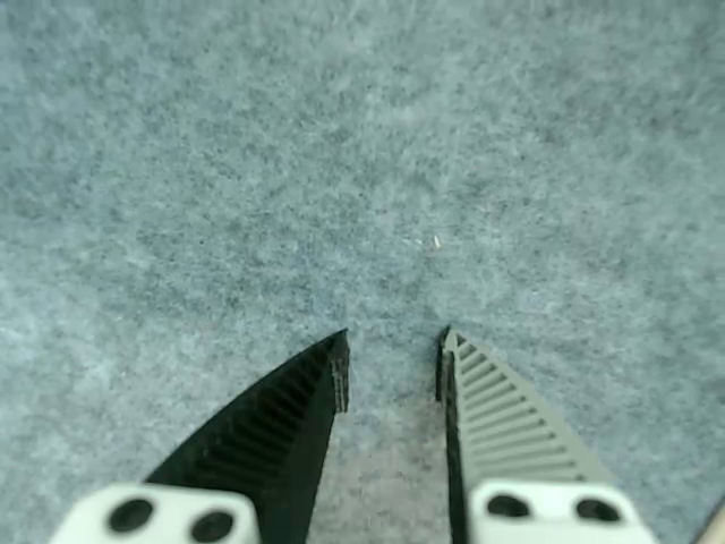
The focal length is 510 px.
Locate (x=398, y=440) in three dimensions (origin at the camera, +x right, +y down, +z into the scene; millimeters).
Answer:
(9, 42, 126)

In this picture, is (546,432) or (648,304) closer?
(546,432)

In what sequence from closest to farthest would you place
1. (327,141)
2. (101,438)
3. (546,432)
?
(546,432) → (327,141) → (101,438)

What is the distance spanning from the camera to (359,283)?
0.377 ft

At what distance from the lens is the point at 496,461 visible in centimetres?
8.0

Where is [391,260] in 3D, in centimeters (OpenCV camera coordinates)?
(0.7, -0.2, 11.3)

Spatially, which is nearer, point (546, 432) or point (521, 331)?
point (546, 432)

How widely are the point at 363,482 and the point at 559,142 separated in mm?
93

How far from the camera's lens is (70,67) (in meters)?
0.103

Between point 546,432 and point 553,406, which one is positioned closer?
point 546,432

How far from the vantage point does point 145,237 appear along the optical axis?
11.3 centimetres

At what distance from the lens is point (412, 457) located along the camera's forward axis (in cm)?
12.8

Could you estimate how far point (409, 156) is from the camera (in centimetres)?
10.7

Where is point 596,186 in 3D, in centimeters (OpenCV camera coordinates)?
(5.0, -1.8, 10.9)

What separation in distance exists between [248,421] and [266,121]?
5.9 cm

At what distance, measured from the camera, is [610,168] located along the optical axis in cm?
10.8

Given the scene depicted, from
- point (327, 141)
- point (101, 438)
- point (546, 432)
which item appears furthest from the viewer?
point (101, 438)

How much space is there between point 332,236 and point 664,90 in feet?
0.242

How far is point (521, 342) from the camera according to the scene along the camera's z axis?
0.389 feet

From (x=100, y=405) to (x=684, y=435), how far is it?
143 millimetres

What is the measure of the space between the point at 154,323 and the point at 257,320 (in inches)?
0.94

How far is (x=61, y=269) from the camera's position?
11.5 cm

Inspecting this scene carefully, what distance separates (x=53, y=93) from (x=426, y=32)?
0.250 ft
